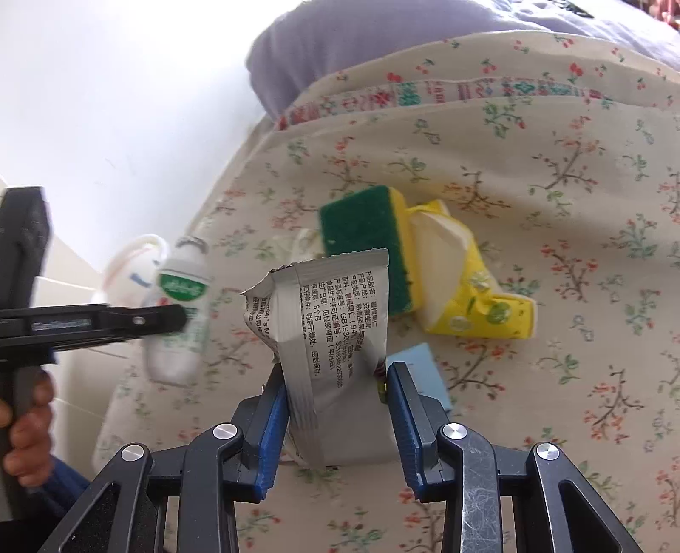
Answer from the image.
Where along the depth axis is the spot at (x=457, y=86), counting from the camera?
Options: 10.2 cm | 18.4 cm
18.4 cm

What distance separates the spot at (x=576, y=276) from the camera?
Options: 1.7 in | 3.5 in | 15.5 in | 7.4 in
7.4 in

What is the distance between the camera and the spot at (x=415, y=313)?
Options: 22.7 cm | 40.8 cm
22.7 cm

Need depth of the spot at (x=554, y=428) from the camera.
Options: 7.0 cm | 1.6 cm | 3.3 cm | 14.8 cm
14.8 cm

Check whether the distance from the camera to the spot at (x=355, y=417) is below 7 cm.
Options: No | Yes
No

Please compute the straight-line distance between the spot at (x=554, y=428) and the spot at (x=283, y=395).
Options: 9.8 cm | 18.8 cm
18.8 cm

